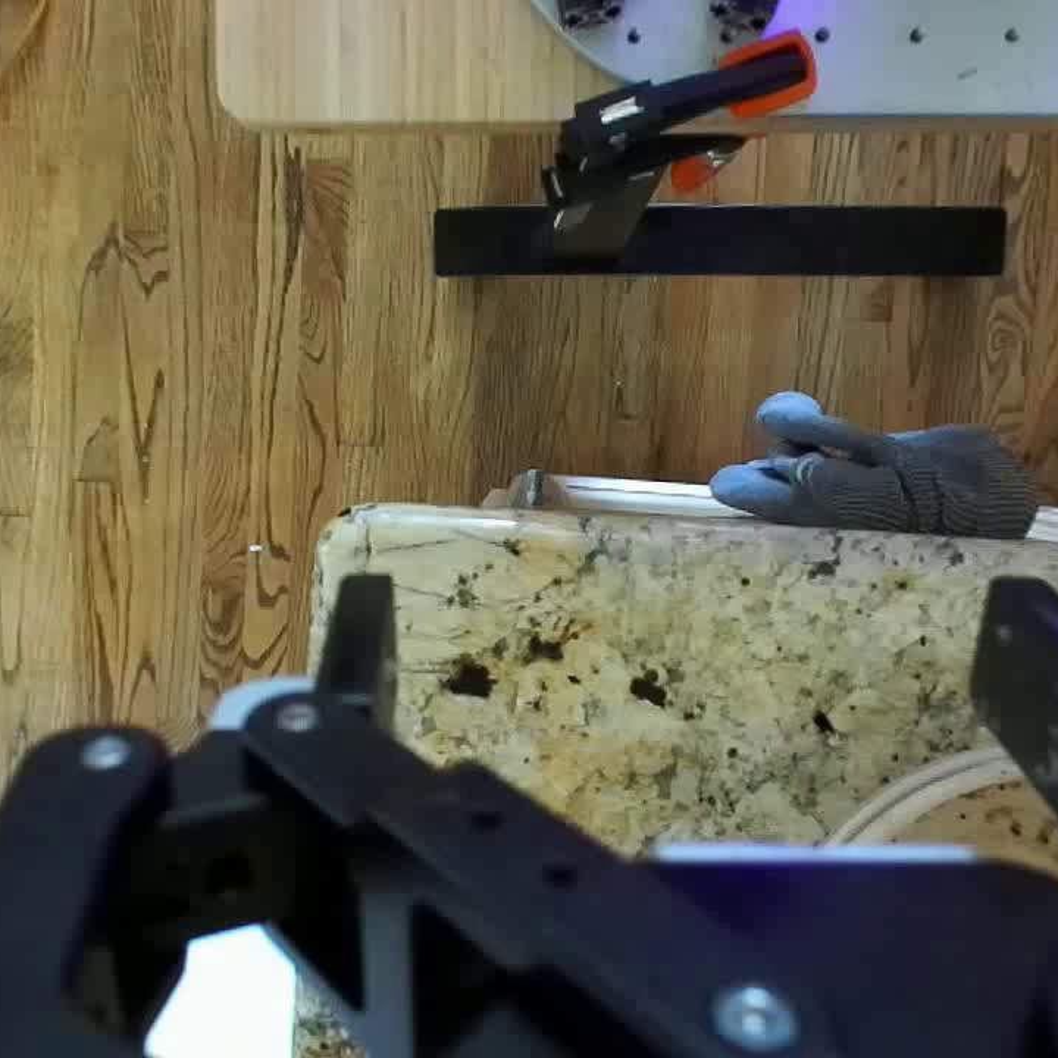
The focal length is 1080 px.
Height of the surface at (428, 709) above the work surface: 0.000 m
